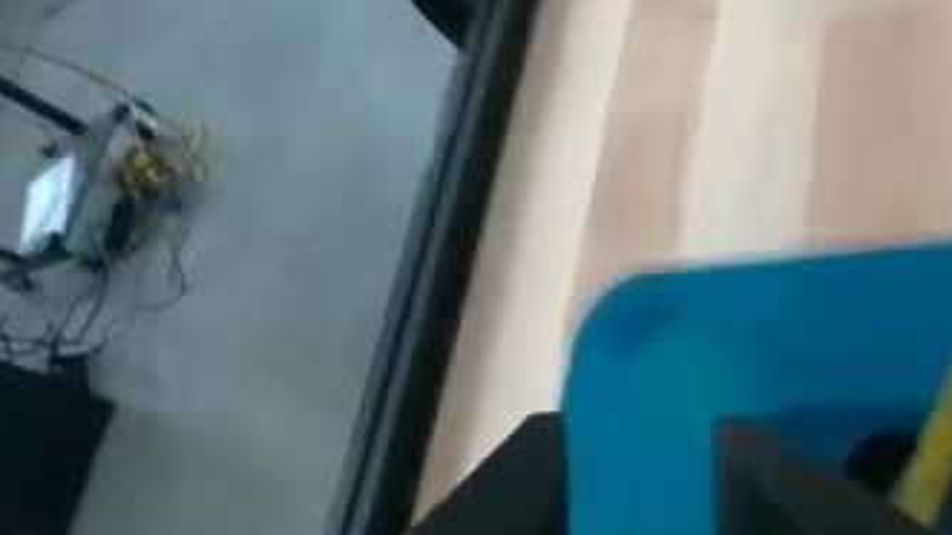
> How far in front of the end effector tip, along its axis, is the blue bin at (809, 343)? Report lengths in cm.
Approximately 10.8 cm
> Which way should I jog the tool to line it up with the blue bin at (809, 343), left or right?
Right
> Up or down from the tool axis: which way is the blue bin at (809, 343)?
Down
